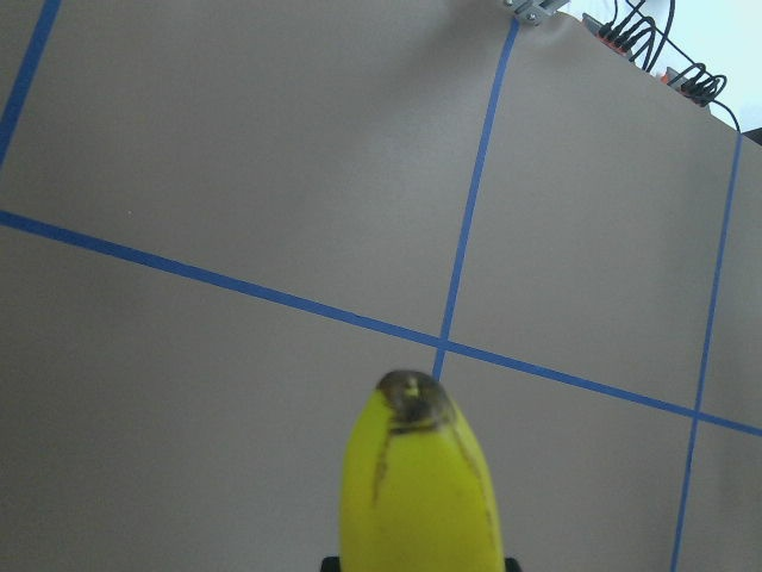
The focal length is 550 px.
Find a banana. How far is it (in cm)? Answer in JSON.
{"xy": [419, 509], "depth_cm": 14.7}
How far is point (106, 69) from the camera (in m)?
0.433
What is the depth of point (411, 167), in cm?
54.5
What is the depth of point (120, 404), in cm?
43.0
